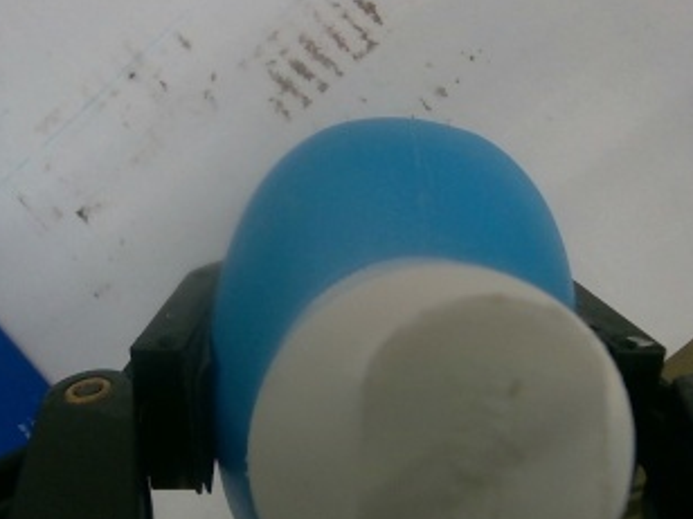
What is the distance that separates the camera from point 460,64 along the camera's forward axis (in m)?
0.251

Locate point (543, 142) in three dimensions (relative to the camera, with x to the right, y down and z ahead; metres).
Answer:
(0.101, -0.060, 0.255)

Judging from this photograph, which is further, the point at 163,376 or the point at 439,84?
the point at 439,84

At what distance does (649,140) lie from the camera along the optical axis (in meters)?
0.256

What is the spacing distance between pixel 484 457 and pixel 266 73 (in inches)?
9.09

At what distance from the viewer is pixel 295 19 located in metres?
0.246

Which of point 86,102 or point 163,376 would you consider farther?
point 86,102

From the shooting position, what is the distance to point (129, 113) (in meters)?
0.247

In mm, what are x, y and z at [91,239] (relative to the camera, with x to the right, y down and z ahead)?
(-134, -11, 250)

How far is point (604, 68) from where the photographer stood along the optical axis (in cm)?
25.3

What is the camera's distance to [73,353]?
0.833 feet

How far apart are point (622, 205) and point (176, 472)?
0.842 feet

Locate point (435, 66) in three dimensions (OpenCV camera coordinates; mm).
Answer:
(45, -98, 250)

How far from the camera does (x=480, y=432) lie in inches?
2.29

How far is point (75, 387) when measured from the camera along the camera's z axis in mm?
69

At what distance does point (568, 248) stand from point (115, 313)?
0.240 metres

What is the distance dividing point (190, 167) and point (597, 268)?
21.8 centimetres

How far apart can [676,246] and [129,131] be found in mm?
290

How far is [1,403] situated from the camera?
219mm

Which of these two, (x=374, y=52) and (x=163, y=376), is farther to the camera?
(x=374, y=52)

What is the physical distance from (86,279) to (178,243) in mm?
53
